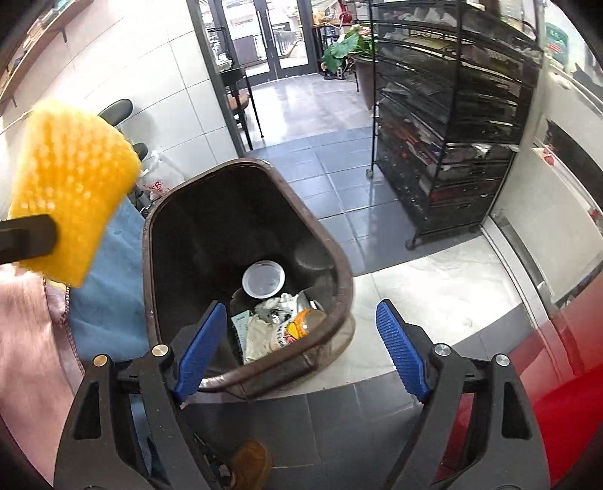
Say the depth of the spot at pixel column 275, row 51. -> 114.7 inches
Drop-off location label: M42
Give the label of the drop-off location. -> M42
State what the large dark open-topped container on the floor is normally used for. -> Holding rubbish
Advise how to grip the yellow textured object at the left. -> Hold it gently but securely, since it looks soft and could be squashed.
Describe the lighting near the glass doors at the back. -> Bright, with daylight coming in
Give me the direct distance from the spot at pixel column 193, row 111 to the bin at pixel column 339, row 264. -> 48.0 inches
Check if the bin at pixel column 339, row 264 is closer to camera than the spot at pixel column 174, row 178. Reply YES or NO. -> YES
